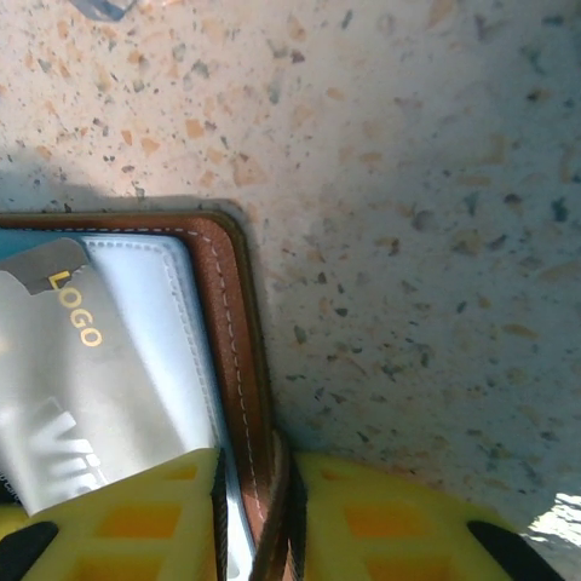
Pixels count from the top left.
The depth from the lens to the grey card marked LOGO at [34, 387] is 9.5 cm.
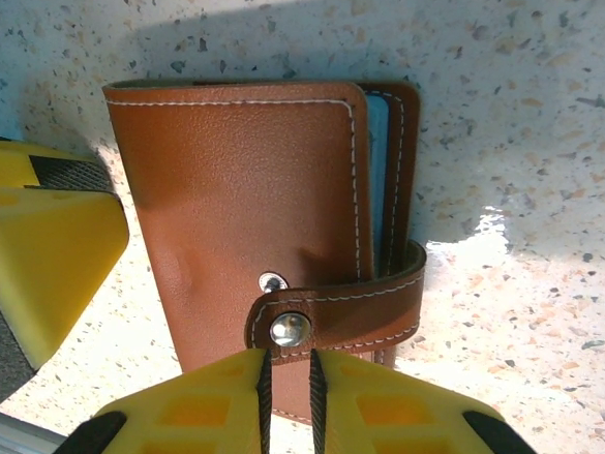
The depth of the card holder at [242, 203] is 9.8 cm.
